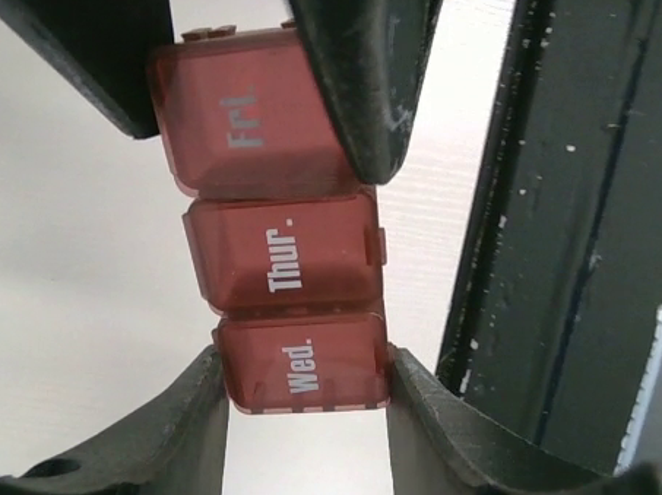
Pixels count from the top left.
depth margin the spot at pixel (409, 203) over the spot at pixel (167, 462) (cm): 26
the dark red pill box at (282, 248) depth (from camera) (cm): 12
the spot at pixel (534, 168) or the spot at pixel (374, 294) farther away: spot at pixel (534, 168)
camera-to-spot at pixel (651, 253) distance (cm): 36
